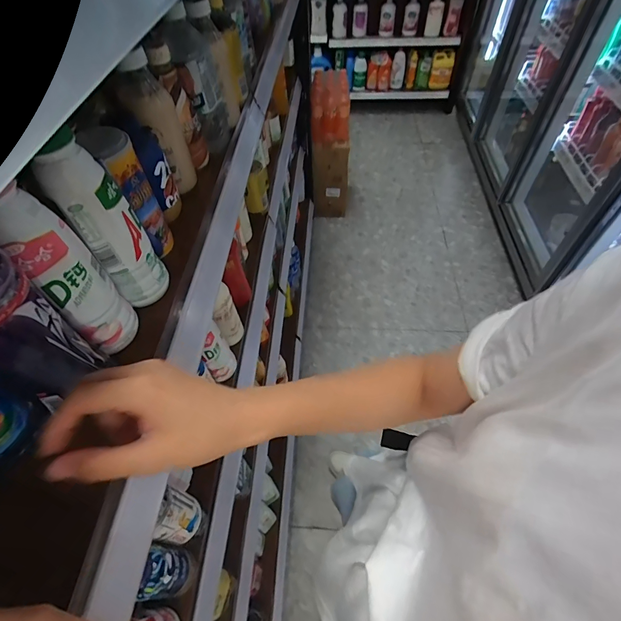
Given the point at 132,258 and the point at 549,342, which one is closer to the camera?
the point at 549,342

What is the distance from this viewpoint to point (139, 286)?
15.54 inches

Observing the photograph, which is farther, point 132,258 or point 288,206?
point 288,206

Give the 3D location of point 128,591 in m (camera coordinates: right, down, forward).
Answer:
(-0.143, 0.220, 0.284)

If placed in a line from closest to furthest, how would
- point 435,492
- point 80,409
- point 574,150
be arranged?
point 80,409 < point 435,492 < point 574,150

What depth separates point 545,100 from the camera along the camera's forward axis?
1.49 m

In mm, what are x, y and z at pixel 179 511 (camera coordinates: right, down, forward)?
(-160, 245, 442)

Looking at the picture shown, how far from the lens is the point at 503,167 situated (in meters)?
2.29

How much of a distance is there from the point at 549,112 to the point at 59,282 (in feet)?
6.43

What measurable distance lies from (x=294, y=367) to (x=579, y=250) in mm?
1205

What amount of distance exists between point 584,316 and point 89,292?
0.38 m

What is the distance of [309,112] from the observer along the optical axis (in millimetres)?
1785

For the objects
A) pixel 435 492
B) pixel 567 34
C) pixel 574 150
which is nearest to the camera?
pixel 435 492

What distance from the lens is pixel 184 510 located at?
455 mm

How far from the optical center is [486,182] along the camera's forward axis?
2293 mm

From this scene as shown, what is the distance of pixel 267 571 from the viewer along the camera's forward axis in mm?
1024

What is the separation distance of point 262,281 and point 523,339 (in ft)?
2.94

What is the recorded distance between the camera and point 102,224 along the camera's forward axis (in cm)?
32.9

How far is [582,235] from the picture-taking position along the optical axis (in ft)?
4.51

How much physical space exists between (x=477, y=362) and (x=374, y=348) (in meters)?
1.43

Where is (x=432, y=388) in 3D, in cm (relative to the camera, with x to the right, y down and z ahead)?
(12.1, 7.8, 36.0)

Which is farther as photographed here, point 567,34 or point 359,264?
point 359,264

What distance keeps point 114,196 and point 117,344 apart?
5.75 inches
